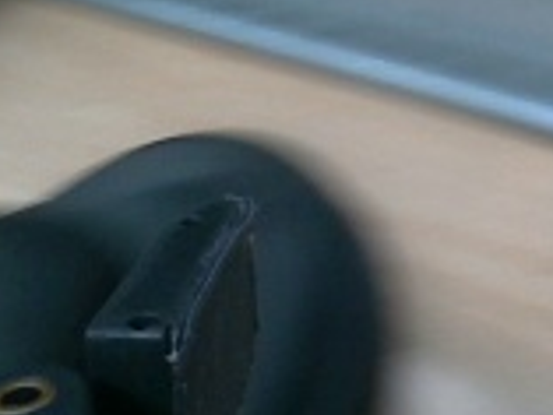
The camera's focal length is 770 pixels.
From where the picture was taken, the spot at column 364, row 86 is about 23.9 cm away.
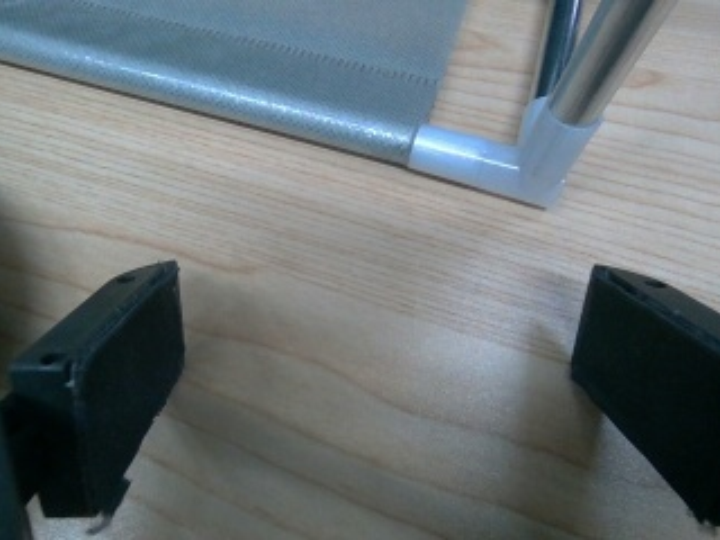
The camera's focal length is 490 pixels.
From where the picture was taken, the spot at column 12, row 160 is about 12.1 cm away.
